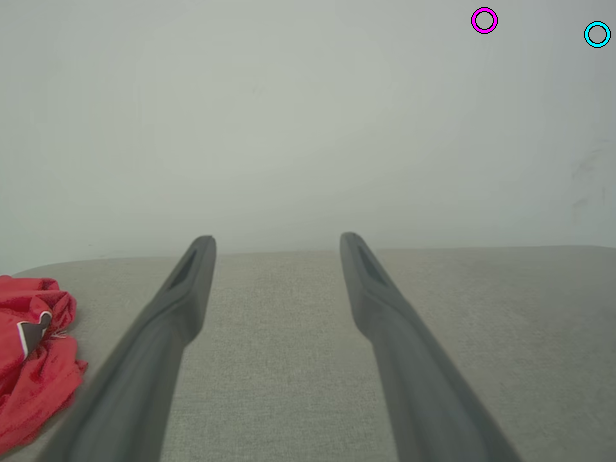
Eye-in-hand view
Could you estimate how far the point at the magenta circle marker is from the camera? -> 21.8 inches
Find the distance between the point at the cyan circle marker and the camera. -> 22.9 inches
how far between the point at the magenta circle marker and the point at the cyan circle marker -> 9.5 inches
